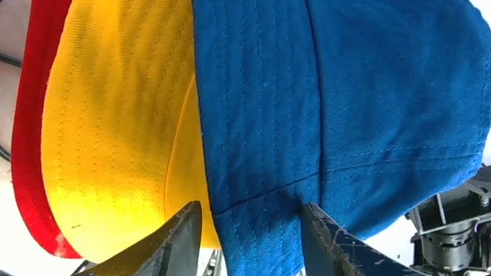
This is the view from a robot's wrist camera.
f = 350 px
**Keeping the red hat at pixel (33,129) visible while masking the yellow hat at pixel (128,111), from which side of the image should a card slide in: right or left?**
right

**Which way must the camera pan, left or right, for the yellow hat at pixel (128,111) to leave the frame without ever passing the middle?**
right

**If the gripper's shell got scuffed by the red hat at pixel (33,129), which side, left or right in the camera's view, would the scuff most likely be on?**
left

